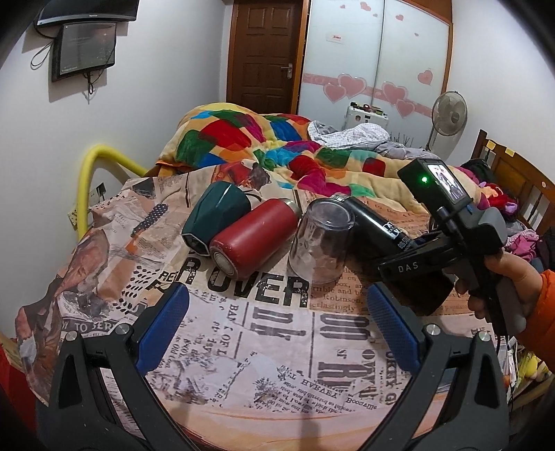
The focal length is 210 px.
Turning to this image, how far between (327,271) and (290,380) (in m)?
0.13

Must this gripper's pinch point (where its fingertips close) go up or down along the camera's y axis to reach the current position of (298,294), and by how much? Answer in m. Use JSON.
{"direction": "down", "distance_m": 0.049}

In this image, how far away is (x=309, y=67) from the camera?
162.1 centimetres

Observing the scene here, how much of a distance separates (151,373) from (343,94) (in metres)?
2.25

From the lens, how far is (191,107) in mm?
1829

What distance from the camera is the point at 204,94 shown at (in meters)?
2.00

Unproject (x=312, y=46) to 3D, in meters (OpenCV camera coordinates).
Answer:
(0.325, -1.672, 1.474)

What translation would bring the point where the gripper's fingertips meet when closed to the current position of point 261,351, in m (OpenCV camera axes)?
(-0.017, 0.094, 0.055)

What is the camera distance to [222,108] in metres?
0.81

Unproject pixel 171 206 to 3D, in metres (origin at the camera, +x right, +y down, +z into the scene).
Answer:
(-0.300, -0.047, 0.550)

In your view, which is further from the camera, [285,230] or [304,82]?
[304,82]

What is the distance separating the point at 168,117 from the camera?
1.49 meters

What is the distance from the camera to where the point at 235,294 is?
0.776ft

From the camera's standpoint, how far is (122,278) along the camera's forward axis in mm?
309

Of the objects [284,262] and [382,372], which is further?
[284,262]

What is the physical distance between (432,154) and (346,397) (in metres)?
0.93

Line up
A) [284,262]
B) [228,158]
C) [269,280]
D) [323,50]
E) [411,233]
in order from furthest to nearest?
[323,50]
[228,158]
[411,233]
[284,262]
[269,280]

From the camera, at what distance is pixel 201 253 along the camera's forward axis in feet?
0.87

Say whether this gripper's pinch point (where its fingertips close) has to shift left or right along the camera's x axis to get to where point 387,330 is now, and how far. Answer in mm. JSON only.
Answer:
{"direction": "right", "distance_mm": 52}

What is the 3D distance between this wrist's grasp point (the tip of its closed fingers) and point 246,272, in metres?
0.11

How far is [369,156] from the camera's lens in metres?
0.73

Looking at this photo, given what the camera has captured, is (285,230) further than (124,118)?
No

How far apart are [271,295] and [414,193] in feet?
0.62

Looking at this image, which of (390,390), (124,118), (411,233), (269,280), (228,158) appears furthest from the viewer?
(124,118)

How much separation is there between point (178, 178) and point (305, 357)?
623 mm

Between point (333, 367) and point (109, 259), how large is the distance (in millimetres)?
395

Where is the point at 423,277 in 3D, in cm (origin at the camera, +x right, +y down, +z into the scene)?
(16.6, 6.2, 19.7)
